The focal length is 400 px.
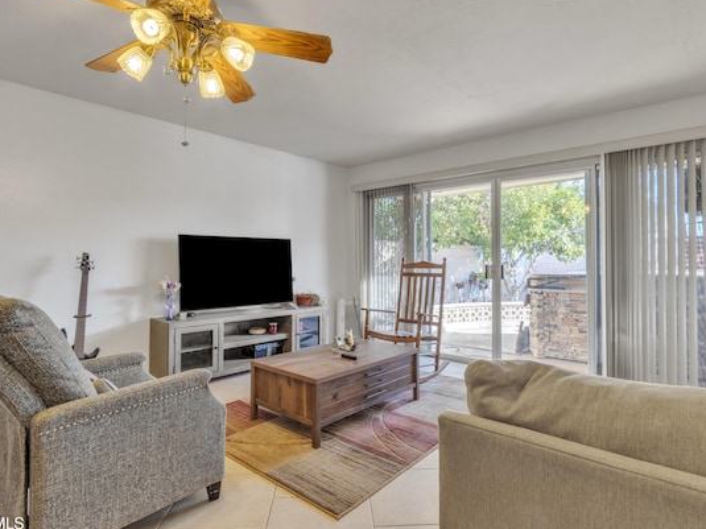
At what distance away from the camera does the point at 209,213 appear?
390cm

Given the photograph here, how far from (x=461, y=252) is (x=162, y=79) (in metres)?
3.19

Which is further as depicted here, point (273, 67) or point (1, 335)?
point (273, 67)

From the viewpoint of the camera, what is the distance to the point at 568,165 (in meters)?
3.60

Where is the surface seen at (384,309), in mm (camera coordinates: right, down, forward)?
(397, 563, 4958)

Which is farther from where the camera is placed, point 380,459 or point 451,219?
point 451,219

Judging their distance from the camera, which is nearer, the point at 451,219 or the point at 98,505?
the point at 98,505

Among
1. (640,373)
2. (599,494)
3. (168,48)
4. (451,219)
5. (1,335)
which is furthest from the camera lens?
(451,219)

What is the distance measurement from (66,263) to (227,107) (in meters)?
1.74

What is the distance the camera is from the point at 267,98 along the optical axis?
3.01 metres

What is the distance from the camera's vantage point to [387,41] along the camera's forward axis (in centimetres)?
225

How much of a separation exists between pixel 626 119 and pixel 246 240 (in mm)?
3523

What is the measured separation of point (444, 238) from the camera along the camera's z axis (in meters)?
4.53

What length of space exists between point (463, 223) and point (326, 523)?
3.37m

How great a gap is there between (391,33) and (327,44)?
2.14 ft

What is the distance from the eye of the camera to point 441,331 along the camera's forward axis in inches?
160

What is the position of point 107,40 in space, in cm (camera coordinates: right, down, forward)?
(-139, -127, 225)

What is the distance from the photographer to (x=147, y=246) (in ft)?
11.5

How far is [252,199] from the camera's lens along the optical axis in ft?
14.0

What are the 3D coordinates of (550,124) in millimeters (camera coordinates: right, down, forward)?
(1790, -1264, 3592)

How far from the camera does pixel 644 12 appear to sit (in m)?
1.98

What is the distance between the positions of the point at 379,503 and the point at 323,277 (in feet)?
11.0

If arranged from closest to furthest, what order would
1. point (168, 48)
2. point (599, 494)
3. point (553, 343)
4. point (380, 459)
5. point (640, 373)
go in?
point (599, 494), point (168, 48), point (380, 459), point (640, 373), point (553, 343)
